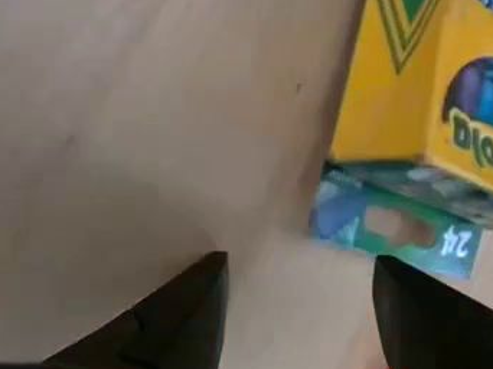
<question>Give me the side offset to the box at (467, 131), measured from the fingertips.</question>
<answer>0.036 meters to the right</answer>
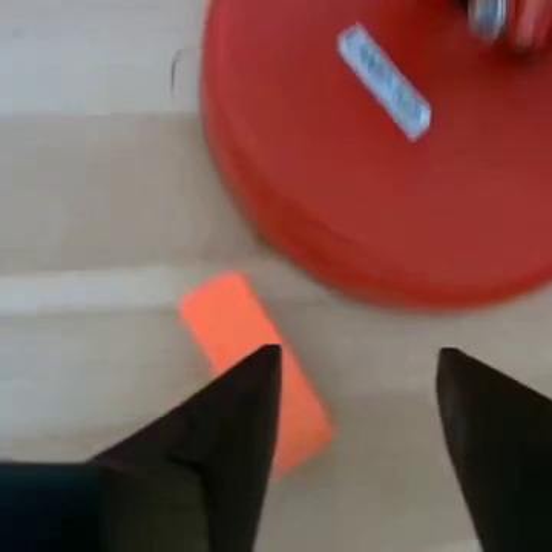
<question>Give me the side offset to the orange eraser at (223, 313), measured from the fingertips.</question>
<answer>0.036 meters to the left</answer>
